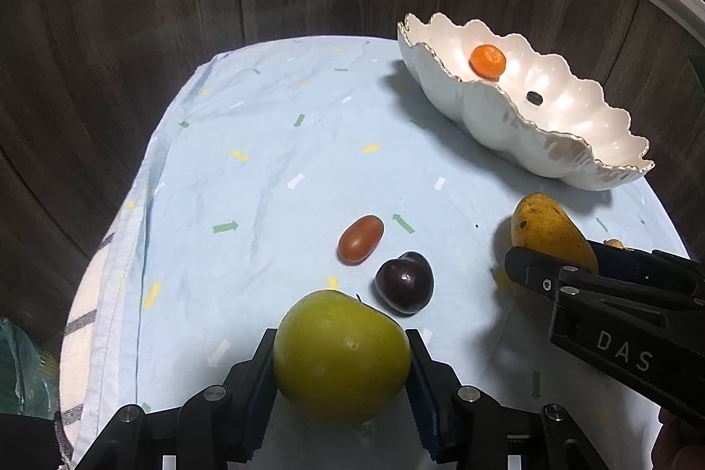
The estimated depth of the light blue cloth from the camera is 0.207 meters.
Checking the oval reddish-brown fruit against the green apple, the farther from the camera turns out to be the oval reddish-brown fruit.
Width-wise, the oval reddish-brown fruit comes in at 0.017 meters.
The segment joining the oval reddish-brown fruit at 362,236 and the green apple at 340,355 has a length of 0.080 meters.
